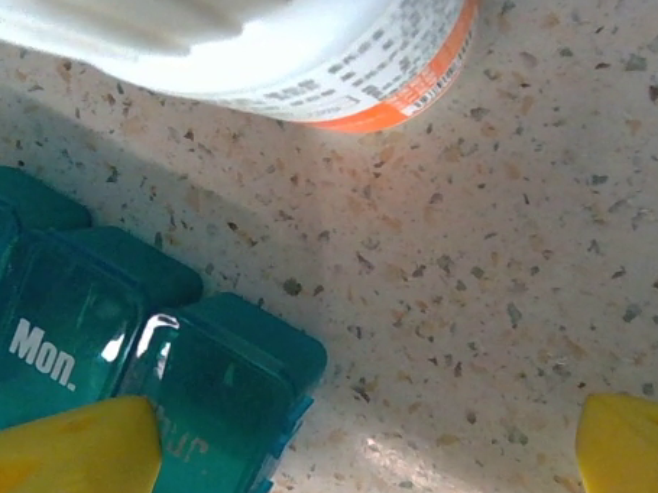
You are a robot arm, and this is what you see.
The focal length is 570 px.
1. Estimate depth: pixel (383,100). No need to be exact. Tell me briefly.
Pixel (383,100) appears at a camera distance of 7 centimeters.
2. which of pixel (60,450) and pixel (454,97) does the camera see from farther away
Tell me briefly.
Between pixel (60,450) and pixel (454,97), the one lying at greater depth is pixel (454,97).
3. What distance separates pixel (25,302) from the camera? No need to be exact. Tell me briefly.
Pixel (25,302) is at a depth of 10 centimeters.
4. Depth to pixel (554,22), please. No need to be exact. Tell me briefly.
Pixel (554,22) lies at roughly 9 centimeters from the camera.
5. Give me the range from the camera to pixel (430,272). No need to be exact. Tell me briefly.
Looking through the camera, pixel (430,272) is about 10 centimeters away.
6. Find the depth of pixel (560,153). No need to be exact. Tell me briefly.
Measured from the camera, pixel (560,153) is 9 centimeters away.
